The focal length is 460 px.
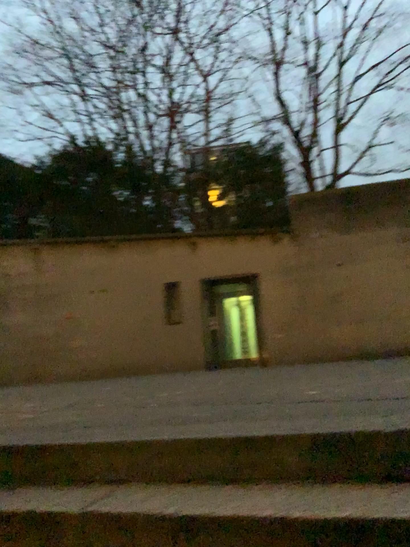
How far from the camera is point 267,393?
400cm

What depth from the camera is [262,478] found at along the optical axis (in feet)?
5.29

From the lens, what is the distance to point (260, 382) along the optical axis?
4.34 meters

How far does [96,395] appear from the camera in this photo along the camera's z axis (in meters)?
4.53

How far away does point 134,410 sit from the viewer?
3490mm

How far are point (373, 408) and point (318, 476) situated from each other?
38 centimetres

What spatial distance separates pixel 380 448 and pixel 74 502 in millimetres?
1066

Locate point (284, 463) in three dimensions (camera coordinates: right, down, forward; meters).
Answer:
(0.28, 0.68, 1.60)

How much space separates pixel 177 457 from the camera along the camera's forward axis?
1.75m

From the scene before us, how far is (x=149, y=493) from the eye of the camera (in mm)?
1547

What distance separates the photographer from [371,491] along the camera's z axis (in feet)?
4.44

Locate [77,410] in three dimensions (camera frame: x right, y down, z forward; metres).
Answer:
(-1.09, 1.23, 3.93)

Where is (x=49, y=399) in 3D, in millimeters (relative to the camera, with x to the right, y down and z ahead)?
(-1496, 1274, 4410)

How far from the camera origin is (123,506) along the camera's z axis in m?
1.51

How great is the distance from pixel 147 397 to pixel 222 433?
2453mm
